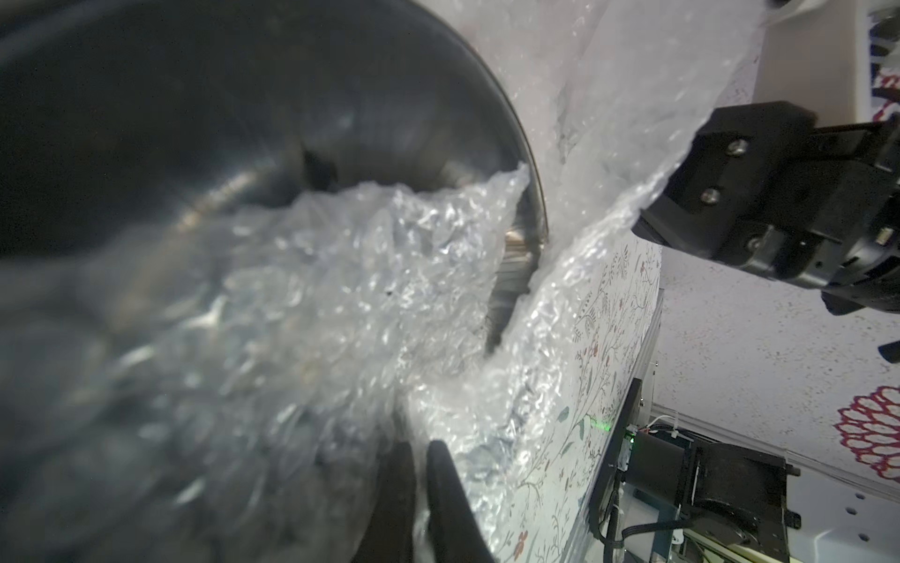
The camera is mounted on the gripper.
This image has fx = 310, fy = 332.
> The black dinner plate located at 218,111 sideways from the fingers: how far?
Approximately 3.7 cm to the left.
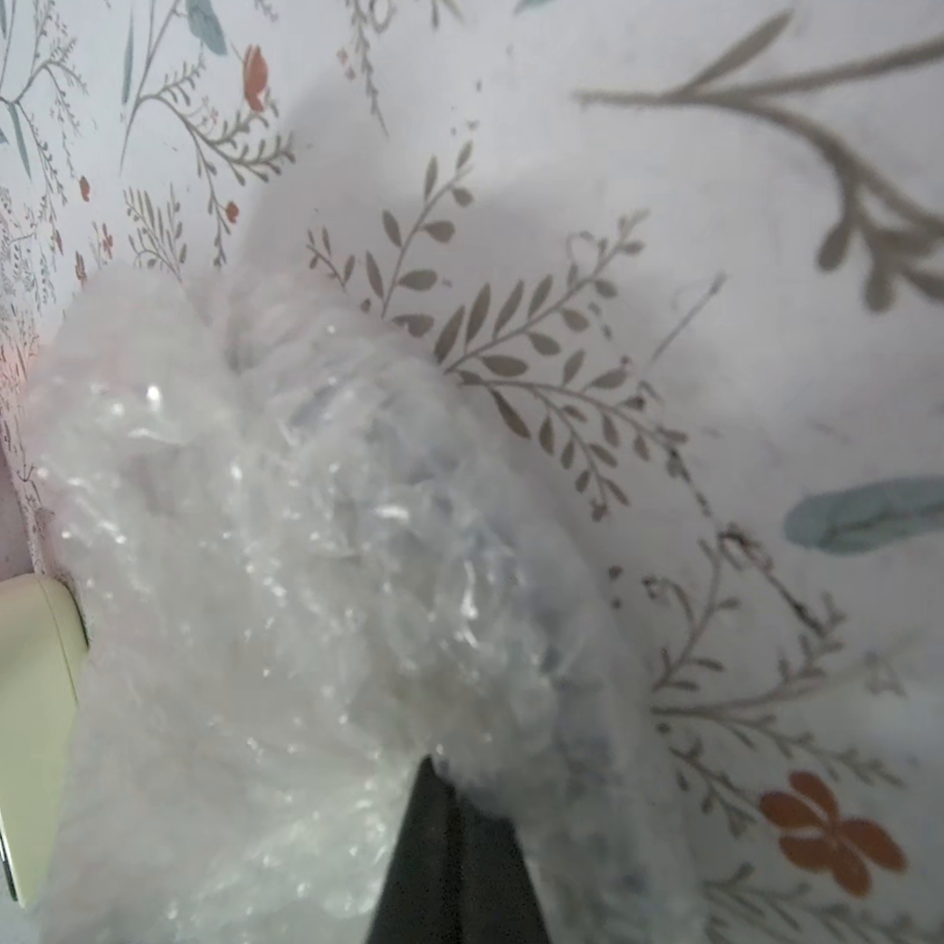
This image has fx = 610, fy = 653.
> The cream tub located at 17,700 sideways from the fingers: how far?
Approximately 28.9 cm to the left.
